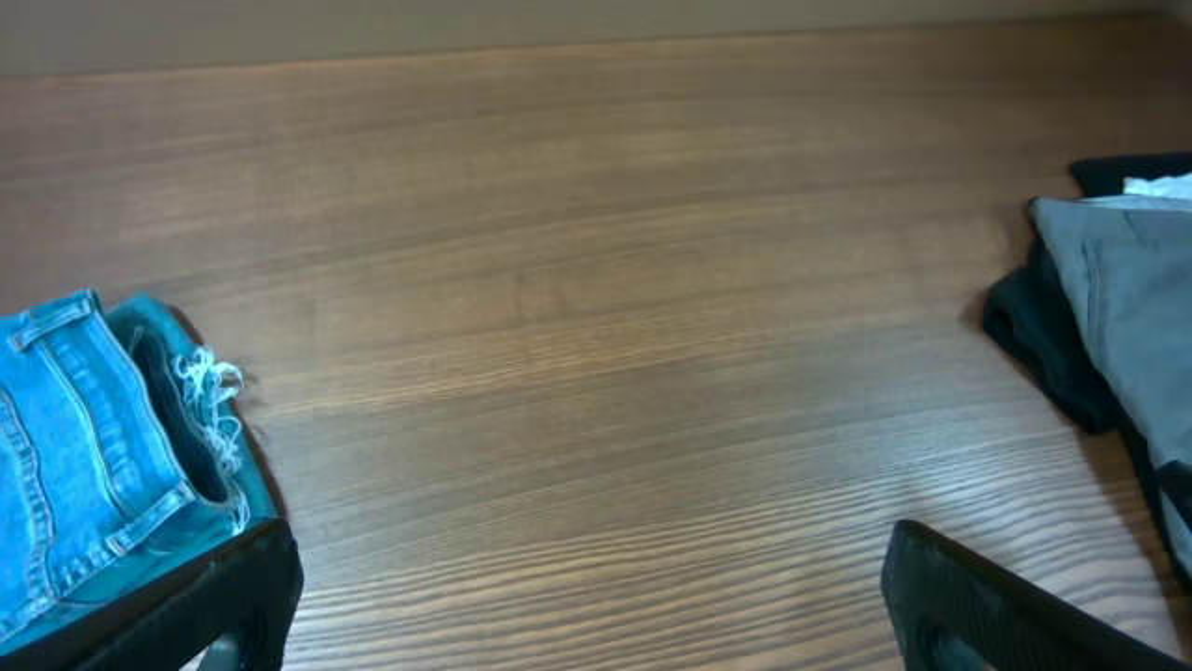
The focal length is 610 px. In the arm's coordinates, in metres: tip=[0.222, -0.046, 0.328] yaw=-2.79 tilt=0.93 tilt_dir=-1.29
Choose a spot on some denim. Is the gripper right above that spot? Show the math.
Denim: at (131, 487)
Where the gripper would land: (542, 621)
Offset right in the image ≈ -0.245 m
Offset up in the image ≈ 0.065 m
Image right, in the arm's axes = (cos(yaw), sin(yaw)) = (cos(-2.79), sin(-2.79)) = (-0.939, -0.344)
Image up, in the arm's axes = (-sin(yaw), cos(yaw)) = (0.344, -0.939)
Move = offset right · image right + offset up · image up = -0.245 · (-0.939, -0.344) + 0.065 · (0.344, -0.939) = (0.252, 0.023) m
Target = tip + move = (0.222, -0.046) + (0.252, 0.023) = (0.474, -0.023) m
Length of the move = √(0.252² + 0.023²) = 0.253 m
Lined up (within 0.02 m)? 0.253 ≥ 0.02, so no
